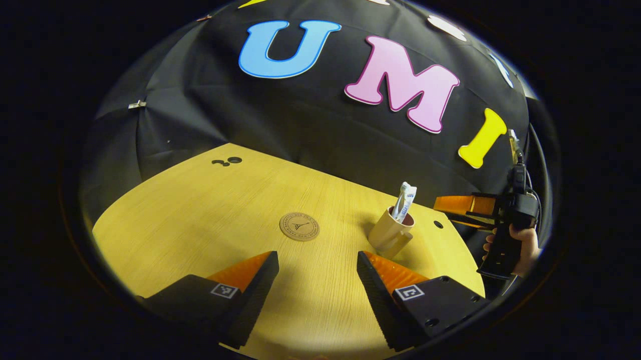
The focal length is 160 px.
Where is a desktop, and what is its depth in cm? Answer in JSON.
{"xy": [200, 210], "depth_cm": 25.9}
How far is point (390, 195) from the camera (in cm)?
61.7
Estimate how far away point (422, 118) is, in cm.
40.0
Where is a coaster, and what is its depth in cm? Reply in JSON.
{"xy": [300, 227], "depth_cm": 32.4}
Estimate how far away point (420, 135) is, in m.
0.441
